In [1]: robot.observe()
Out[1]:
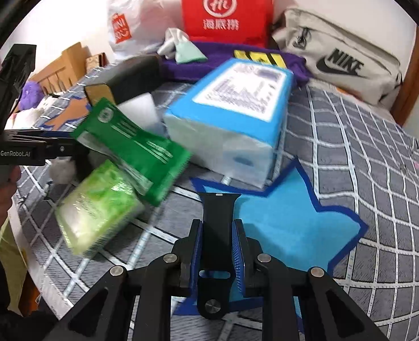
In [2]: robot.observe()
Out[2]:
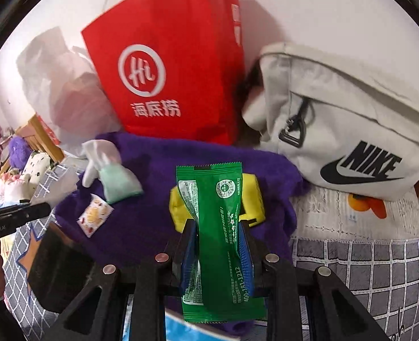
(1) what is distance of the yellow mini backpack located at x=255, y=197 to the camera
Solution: 194 millimeters
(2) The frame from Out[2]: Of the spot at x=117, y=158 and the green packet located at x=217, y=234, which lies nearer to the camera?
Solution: the green packet located at x=217, y=234
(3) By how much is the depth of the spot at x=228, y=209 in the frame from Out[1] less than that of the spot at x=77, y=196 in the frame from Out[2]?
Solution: 115 millimeters
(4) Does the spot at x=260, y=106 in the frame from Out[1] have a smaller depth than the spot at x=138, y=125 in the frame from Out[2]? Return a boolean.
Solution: true
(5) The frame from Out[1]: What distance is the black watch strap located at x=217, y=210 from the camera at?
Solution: 126 millimeters
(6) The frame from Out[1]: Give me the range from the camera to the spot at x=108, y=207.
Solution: 118 millimeters
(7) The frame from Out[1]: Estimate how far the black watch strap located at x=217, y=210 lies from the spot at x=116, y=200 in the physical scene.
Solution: 78 millimeters
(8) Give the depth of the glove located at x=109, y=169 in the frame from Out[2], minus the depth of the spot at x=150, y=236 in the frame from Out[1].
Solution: 115 millimeters
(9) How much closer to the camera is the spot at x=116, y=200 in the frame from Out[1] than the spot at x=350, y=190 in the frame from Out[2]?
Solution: 66 millimeters
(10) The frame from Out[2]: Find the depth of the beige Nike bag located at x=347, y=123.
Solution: 144 millimeters
